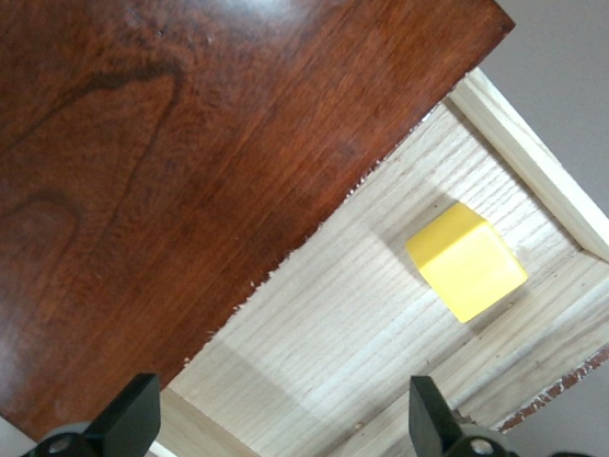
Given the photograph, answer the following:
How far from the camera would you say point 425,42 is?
18.6 centimetres

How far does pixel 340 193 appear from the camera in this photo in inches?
8.06

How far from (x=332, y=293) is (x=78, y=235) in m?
0.17

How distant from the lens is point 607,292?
26.5cm

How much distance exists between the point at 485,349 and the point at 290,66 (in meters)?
0.24

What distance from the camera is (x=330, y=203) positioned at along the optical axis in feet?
0.68

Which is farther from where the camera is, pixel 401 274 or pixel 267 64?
pixel 401 274

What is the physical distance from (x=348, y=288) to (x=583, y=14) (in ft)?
1.02

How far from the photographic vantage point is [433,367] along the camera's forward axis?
327 mm

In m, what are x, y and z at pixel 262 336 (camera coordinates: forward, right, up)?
(0.328, -0.033, -0.084)

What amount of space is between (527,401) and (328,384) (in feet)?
0.47

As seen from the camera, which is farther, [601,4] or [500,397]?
[601,4]

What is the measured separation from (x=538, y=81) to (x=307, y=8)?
283 millimetres

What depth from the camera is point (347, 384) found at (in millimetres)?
335

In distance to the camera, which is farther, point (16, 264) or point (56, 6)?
point (16, 264)

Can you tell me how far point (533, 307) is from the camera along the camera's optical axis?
0.964 feet

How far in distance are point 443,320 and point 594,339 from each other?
0.317 ft

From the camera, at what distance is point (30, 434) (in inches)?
10.09

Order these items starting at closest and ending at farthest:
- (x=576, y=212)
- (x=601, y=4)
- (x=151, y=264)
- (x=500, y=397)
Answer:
1. (x=151, y=264)
2. (x=576, y=212)
3. (x=500, y=397)
4. (x=601, y=4)

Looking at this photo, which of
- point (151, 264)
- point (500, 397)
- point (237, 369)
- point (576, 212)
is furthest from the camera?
point (237, 369)

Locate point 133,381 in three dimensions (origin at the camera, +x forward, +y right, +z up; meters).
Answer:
(0.141, -0.057, -0.051)

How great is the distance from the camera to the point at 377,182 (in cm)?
29.4

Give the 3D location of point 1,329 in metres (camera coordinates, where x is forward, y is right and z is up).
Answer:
(0.241, -0.172, -0.057)
